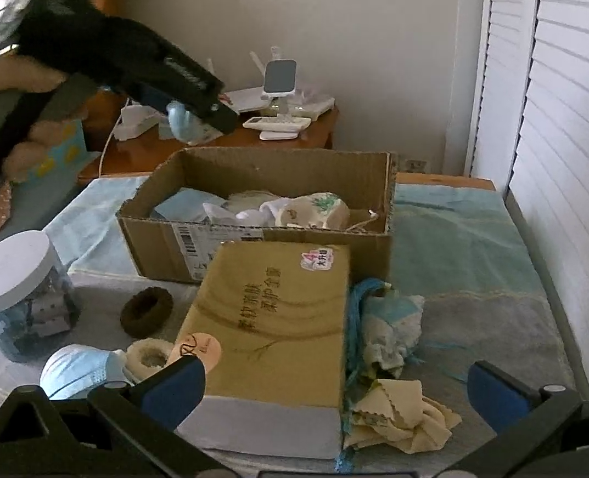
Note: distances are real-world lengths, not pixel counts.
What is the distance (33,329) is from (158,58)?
25.0 cm

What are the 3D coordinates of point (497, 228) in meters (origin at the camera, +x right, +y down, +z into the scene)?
(0.206, -0.013, 0.382)

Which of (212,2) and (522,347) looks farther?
(212,2)

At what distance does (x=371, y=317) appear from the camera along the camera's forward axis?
0.271m

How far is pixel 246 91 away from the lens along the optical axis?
949 millimetres

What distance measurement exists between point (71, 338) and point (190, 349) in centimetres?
16.9

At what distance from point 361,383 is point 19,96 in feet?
0.822

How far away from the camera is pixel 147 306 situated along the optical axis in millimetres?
320

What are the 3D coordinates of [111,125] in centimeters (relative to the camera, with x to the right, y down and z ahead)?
(-44.2, -27.6, 88.7)

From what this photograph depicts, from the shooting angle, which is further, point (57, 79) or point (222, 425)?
point (222, 425)

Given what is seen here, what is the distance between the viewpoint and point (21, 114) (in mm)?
168

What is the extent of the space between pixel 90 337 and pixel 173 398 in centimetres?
24.9

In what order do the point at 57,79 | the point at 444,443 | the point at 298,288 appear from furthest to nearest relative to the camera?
the point at 298,288 → the point at 444,443 → the point at 57,79

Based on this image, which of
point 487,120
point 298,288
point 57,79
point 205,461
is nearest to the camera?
point 205,461

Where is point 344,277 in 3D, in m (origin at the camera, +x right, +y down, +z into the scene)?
(0.031, 0.024, 0.251)

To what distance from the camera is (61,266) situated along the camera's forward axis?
319mm

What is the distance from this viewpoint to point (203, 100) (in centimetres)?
23.4

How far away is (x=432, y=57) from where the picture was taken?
0.861 m

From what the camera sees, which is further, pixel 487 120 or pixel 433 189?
pixel 487 120

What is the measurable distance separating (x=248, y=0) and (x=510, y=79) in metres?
0.641

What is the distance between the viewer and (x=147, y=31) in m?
0.192

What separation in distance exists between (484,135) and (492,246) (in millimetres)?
537

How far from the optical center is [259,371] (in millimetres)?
195
